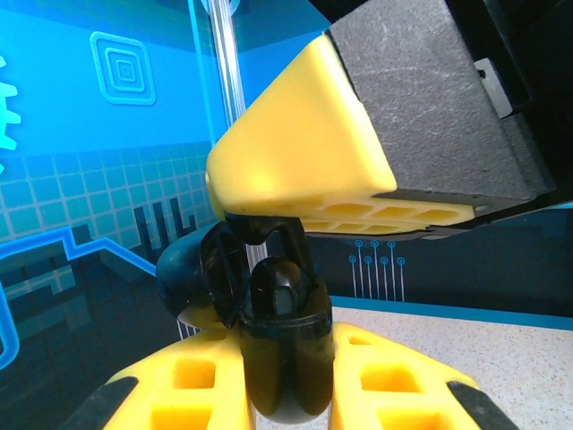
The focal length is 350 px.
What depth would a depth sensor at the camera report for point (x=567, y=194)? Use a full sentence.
Measured from the camera, point (x=567, y=194) is 8 centimeters away.
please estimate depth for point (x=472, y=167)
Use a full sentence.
Looking through the camera, point (x=472, y=167) is about 7 centimeters away.
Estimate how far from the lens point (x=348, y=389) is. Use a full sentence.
Point (x=348, y=389) is at a depth of 7 centimeters.
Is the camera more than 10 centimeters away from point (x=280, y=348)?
No
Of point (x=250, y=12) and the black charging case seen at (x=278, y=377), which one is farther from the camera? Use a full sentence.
Checking the black charging case seen at (x=278, y=377) against point (x=250, y=12), the farther from the camera turns out to be point (x=250, y=12).
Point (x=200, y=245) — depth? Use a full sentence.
From the viewpoint of this photo, point (x=200, y=245) is 8 centimeters away.
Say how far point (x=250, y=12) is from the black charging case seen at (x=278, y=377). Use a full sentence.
Measured point to point, point (x=250, y=12) and the black charging case seen at (x=278, y=377) are 86 centimeters apart.
